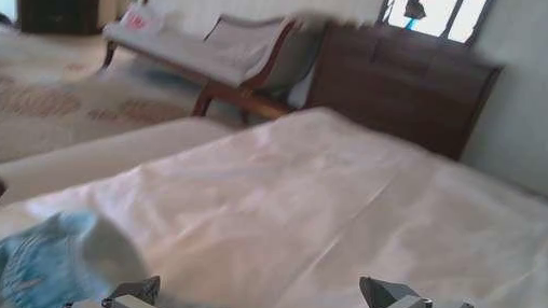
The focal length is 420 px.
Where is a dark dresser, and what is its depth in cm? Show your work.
Position in the image: (414, 87)
Edges: (321, 53), (480, 110)
Apparent size = sqrt((480 - 321)^2 + (110 - 53)^2) = 169 px
Actual size: about 112.1 cm
Depth = focal length * actual size / apparent size = 420 * 112.1 / 169 = 278.6 cm
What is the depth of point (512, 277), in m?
0.871
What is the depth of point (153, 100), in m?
3.317
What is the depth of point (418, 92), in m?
2.786
